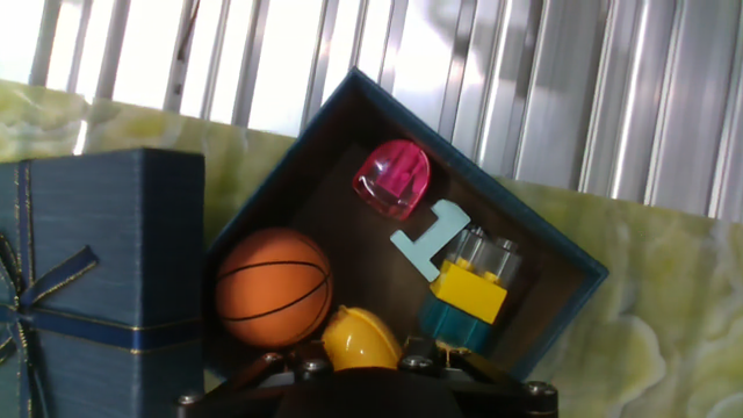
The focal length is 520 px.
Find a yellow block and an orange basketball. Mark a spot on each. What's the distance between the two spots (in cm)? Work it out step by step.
Yellow block: at (470, 292), depth ≈ 27.3 cm
Orange basketball: at (274, 286), depth ≈ 24.5 cm
Offset across the image ≈ 9.7 cm
Depth offset = 27.3 - 24.5 = 2.8 cm
Distance = sqrt(offset across the image^2 + depth offset^2) = sqrt(9.7^2 + 2.8^2) = 10.1 cm
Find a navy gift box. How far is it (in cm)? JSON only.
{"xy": [305, 199], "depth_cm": 30.1}
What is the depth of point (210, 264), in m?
0.248
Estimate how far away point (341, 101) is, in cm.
25.1
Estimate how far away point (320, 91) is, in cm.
30.7
